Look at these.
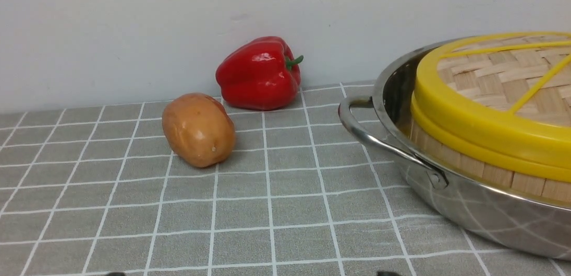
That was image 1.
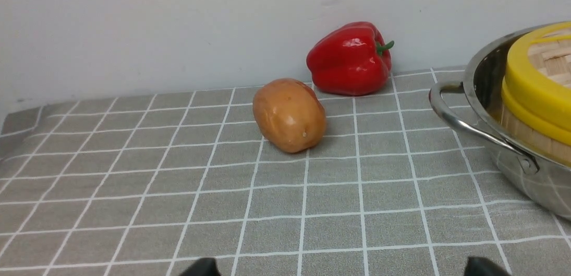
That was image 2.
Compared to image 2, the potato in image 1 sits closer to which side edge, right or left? left
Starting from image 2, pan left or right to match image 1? right
